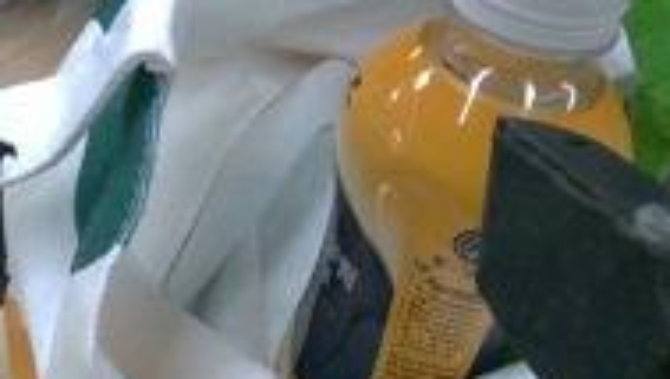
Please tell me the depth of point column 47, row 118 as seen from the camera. It's 169 mm away.
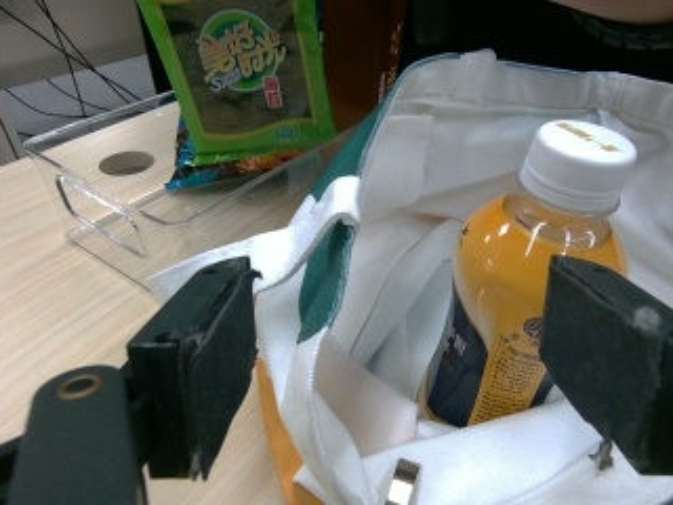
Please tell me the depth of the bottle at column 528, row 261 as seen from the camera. It's 144 mm away.
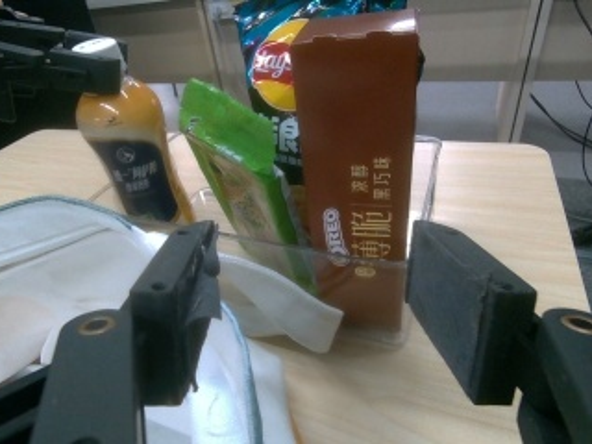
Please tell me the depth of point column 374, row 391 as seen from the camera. It's 251 mm away.
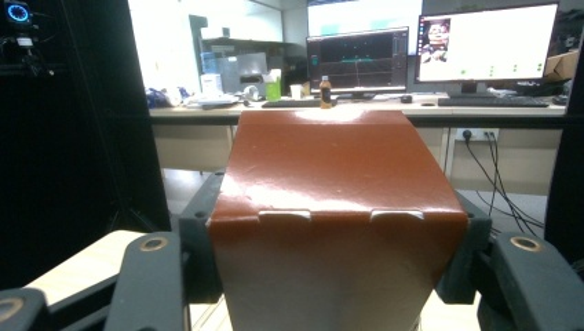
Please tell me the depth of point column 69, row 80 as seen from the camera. It's 1328 mm away.
